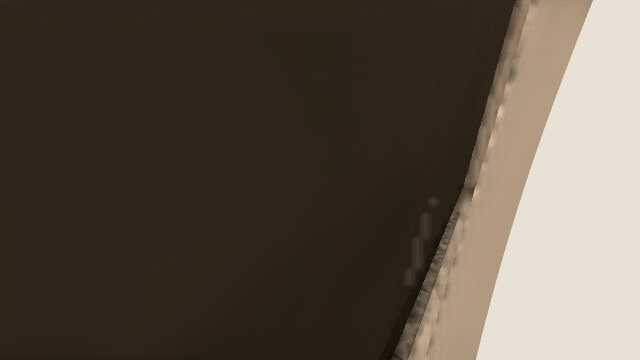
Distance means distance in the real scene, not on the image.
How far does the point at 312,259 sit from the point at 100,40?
189 mm

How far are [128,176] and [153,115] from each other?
22 mm

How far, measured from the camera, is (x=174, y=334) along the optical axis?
0.399ft

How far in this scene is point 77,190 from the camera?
7.9cm

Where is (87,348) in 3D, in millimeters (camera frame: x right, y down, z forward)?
(-80, 58, 92)

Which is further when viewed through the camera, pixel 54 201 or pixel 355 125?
pixel 355 125

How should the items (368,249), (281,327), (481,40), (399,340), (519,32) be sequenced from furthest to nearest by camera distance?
(519,32) → (399,340) → (481,40) → (368,249) → (281,327)

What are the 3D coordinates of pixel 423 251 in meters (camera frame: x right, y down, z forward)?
(0.374, 0.258, 0.963)

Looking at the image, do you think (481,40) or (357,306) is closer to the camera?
(357,306)

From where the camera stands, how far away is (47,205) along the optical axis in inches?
2.91

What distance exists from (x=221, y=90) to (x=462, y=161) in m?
1.663

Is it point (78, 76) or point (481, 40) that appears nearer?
point (78, 76)

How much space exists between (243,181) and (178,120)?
0.145 feet

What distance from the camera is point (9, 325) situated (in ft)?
0.241

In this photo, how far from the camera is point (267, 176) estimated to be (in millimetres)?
148

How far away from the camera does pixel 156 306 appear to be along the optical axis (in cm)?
11.0

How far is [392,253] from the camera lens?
496 millimetres

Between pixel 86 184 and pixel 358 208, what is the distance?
9.17 inches

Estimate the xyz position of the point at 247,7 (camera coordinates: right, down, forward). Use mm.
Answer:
(-30, -72, 111)

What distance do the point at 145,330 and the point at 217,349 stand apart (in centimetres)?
5.4

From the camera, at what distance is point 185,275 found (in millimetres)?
118

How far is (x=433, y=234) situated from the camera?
1.134 meters

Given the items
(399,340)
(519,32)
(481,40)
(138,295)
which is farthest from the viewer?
(519,32)
